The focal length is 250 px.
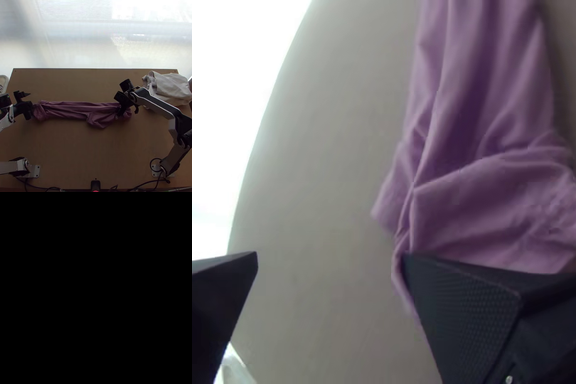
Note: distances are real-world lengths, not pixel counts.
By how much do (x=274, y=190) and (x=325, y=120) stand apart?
106 millimetres

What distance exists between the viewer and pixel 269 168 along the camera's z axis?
29.3cm

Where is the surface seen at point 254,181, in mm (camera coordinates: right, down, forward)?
(-179, -15, 308)

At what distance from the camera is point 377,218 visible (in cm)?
17.8

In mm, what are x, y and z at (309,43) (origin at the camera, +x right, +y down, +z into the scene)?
(-101, -229, 314)

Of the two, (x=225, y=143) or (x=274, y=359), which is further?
(x=225, y=143)

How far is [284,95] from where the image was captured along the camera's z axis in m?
0.315

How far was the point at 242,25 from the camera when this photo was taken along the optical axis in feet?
1.351

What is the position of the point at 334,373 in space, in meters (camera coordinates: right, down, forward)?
(-0.033, 0.155, 0.165)

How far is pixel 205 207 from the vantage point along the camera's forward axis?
413mm

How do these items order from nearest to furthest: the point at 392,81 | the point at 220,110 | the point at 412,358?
the point at 412,358 → the point at 392,81 → the point at 220,110

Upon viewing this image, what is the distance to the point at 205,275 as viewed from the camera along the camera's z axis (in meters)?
0.055

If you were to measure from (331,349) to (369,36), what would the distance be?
0.316m

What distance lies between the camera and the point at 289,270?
0.741 feet

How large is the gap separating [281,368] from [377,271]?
17.0cm

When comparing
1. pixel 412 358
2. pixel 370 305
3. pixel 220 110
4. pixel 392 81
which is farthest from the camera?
pixel 220 110

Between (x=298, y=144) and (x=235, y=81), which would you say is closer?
(x=298, y=144)

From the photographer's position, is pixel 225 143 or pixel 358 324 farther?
pixel 225 143

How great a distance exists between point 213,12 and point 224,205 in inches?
18.67

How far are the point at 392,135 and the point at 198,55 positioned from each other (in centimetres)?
49.8

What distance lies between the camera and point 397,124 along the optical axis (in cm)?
19.1

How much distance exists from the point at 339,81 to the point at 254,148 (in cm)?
18.1

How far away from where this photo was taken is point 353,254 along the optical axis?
0.187m
